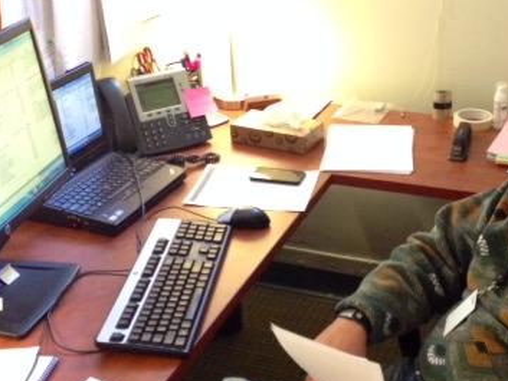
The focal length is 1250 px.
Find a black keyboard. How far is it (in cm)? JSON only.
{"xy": [167, 289], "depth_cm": 223.5}
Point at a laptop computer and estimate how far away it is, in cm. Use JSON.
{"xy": [100, 166], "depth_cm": 269.2}
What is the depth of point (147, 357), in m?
2.095
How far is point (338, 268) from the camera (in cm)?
350.5
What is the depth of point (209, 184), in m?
2.693
